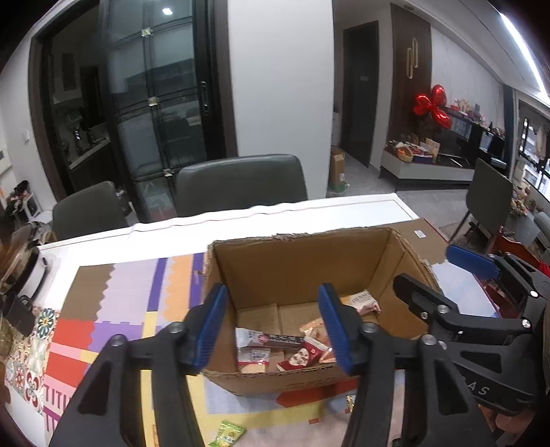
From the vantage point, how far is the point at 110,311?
312mm

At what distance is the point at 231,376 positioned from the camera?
0.411 ft

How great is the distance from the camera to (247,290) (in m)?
0.291

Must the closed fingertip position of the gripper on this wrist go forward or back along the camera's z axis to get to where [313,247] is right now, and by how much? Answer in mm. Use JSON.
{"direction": "forward", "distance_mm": 120}

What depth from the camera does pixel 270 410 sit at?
0.673 feet

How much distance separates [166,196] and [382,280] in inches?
61.15

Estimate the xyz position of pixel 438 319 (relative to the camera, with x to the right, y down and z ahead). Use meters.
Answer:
(0.089, 0.046, 0.080)

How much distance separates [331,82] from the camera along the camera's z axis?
99.1cm

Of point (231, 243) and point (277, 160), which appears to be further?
point (277, 160)

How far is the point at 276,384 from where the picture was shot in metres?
0.154

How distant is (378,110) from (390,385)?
2848mm

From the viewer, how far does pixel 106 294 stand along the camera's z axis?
0.342m

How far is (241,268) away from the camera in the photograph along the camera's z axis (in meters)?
0.260

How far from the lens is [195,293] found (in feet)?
1.176

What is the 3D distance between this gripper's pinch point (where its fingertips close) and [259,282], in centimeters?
15.5

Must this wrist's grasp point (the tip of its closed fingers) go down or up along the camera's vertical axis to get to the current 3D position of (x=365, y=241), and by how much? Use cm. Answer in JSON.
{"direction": "up", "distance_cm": 2.4}

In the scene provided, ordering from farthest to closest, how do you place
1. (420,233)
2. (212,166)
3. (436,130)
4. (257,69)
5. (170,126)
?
(436,130), (170,126), (257,69), (212,166), (420,233)

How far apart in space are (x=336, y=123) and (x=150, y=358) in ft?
12.234

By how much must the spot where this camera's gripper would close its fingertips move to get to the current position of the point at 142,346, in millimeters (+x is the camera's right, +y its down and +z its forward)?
(-54, 12, -64)

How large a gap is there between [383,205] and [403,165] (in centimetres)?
177.2

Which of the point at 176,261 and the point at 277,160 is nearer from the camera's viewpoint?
the point at 176,261

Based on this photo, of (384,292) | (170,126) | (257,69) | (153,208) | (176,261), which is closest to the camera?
(384,292)

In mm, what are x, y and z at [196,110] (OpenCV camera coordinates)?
(-468, -758, 1083)

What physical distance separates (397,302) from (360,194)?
6.704 feet

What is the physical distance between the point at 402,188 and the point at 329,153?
56.18 inches

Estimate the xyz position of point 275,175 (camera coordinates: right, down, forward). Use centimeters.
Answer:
(0.9, -16.4, 58.4)
